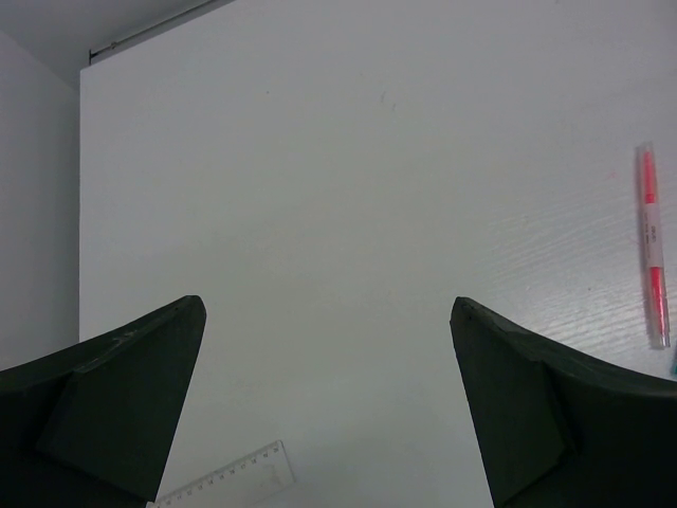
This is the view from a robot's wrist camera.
Is the red pen at pixel (x=659, y=325) less than 120 mm away from the gripper tips or not? Write 1 for yes and 0 for no. Answer: 0
